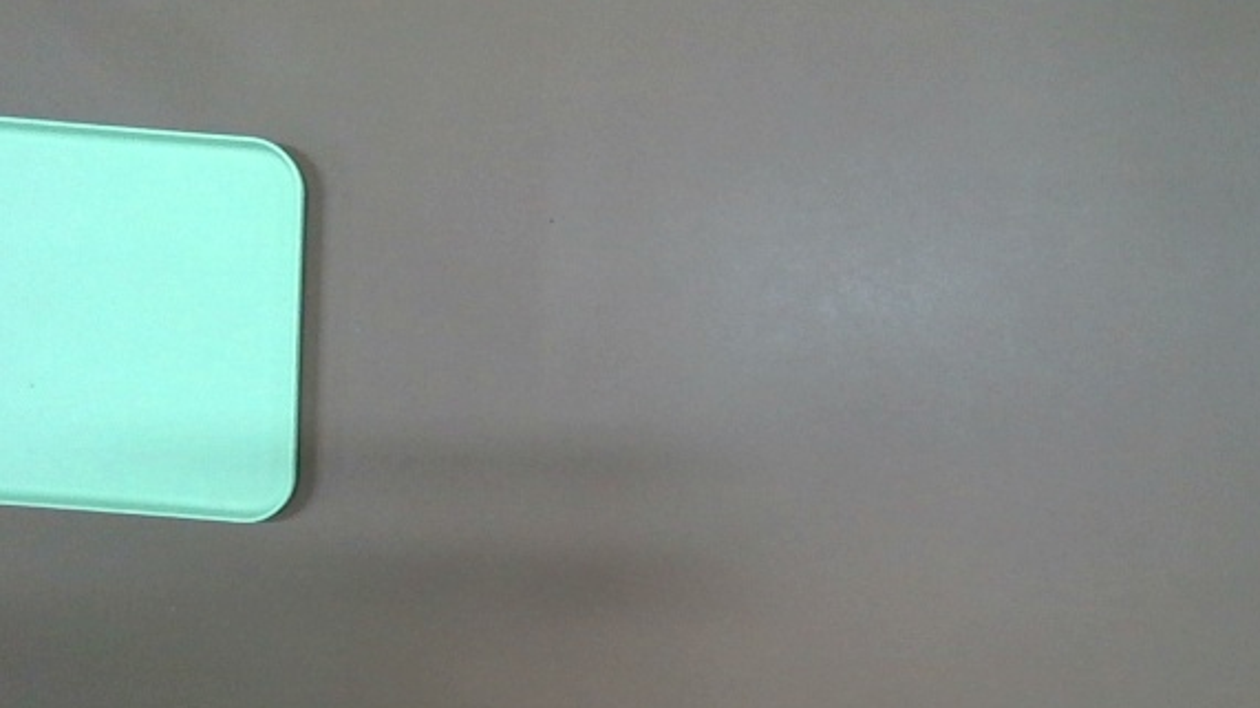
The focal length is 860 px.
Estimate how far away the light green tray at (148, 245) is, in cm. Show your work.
True span ≈ 26.6 cm
Edges: (143, 512), (152, 130)
Span in the image = √((152 − 143)² + (512 − 130)²) = 382 px
Distance from the camera = focal length × true span ÷ span in the image = 860 × 26.6 ÷ 382 = 59.9 cm
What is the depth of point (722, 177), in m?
0.584
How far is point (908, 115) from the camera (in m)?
0.578
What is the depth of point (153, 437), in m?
0.601
